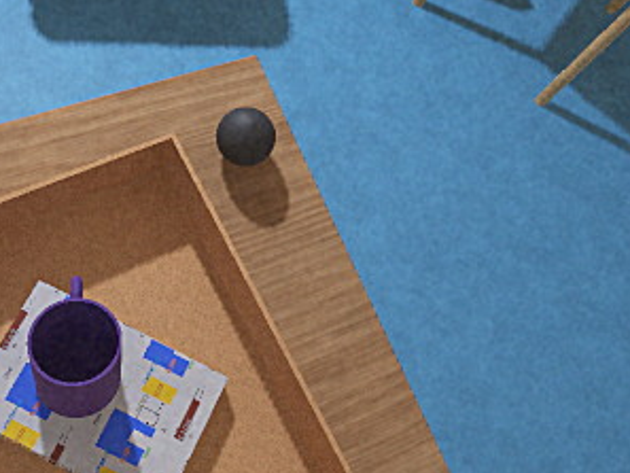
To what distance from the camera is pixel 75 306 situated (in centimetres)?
84.0

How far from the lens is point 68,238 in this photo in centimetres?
97.3

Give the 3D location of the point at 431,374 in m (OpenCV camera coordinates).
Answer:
(0.238, 0.281, 1.942)

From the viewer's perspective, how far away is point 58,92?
1.927 meters

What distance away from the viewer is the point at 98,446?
888 millimetres

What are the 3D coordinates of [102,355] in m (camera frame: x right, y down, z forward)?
(-0.205, 0.114, 0.908)

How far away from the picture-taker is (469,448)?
191.1cm

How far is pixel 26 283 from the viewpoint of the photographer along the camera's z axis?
3.103ft

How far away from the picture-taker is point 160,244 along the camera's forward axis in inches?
39.26

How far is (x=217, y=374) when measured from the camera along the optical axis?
94.1 centimetres

